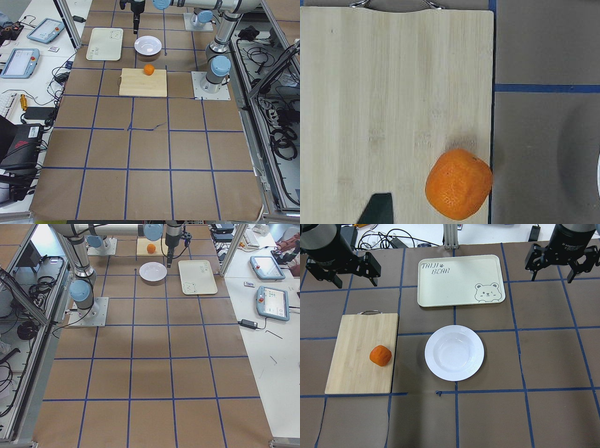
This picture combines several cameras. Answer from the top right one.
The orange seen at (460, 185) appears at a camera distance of 0.425 meters.
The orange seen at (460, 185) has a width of 0.068 meters.
